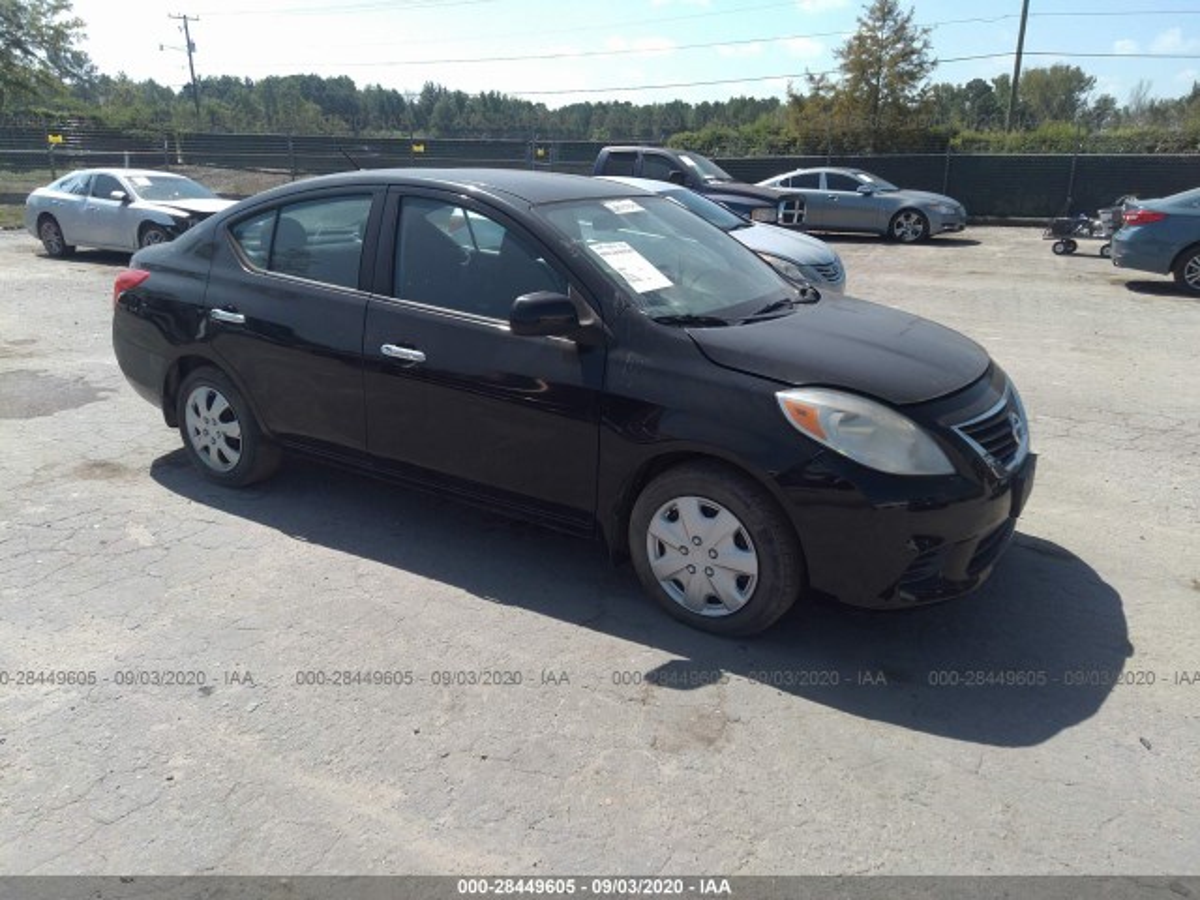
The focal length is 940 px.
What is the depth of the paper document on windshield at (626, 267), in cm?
405.5
